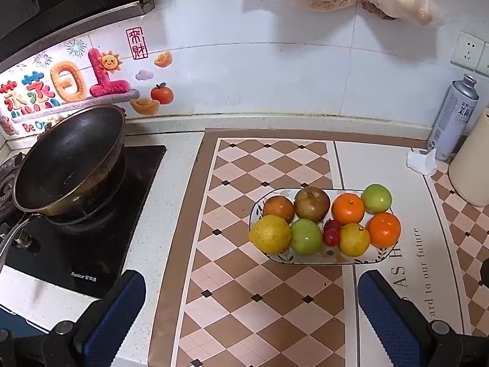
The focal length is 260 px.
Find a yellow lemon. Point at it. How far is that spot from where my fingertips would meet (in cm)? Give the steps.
Where the fingertips would meet: pixel (249, 263), depth ≈ 13.1 cm
Yellow lemon: pixel (270, 234), depth ≈ 39.0 cm
Ahead = object depth − fingertip depth = 39.0 − 13.1 = 25.9 cm
Right of the fingertips ≈ 3.0 cm
Down from the fingertips ≈ 2.3 cm
Straight-line distance = √(ahead² + right² + down²) = √(25.9² + 3.0² + 2.3²) = 26.2 cm
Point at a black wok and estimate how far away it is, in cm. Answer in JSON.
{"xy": [71, 161], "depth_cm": 53.7}
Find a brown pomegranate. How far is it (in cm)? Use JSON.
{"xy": [312, 204], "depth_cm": 43.7}
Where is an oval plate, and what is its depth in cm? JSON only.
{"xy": [380, 254], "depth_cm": 41.1}
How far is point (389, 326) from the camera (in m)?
0.081
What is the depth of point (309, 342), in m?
0.354
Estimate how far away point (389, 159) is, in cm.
57.9
